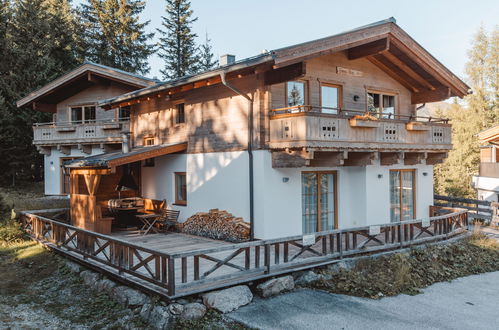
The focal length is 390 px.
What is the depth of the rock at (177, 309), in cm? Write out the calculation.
Edges: (168, 308), (183, 308)
Physical size ≈ 27.7 cm
Apparent size = 183 - 168 = 15 px
Depth = focal length · physical size / apparent size = 390 · 27.7 / 15 = 720.2 cm
